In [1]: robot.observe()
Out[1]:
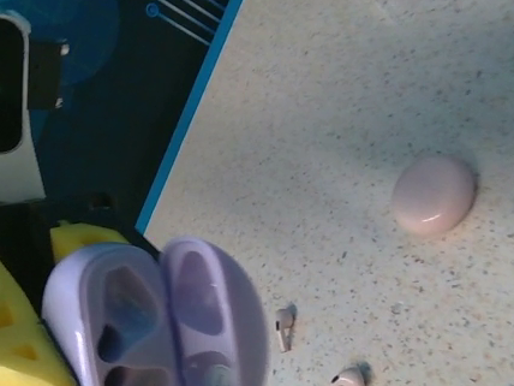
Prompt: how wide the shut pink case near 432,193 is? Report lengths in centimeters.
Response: 4.8 centimeters

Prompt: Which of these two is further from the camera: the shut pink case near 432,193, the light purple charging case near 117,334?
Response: the shut pink case

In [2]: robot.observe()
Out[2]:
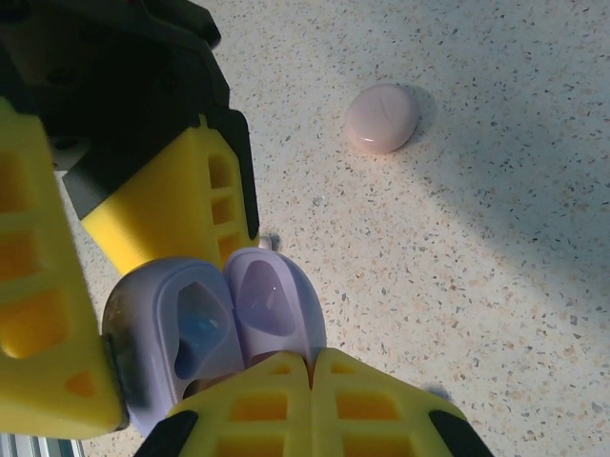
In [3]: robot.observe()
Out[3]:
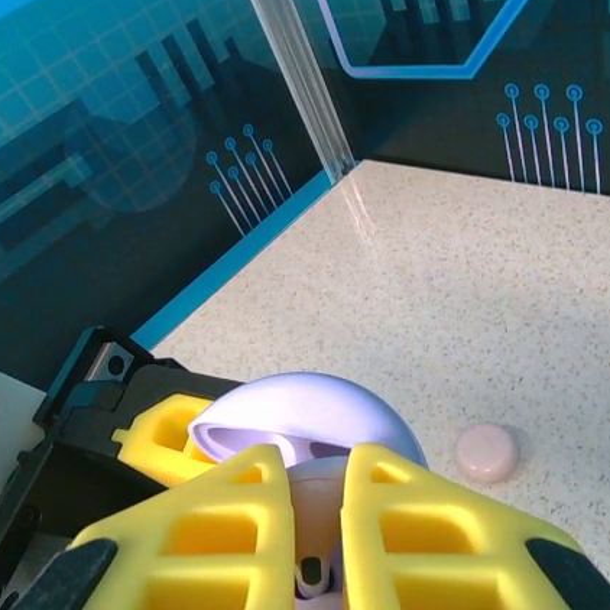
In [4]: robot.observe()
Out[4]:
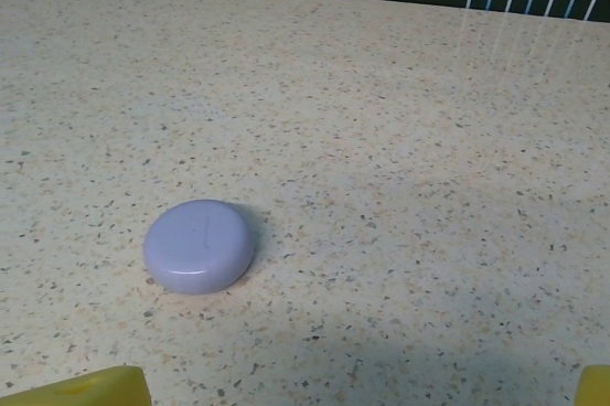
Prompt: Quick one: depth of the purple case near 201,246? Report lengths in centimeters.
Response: 18.9 centimeters

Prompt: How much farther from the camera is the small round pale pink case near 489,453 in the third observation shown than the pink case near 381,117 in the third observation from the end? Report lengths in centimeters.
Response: 19.8 centimeters

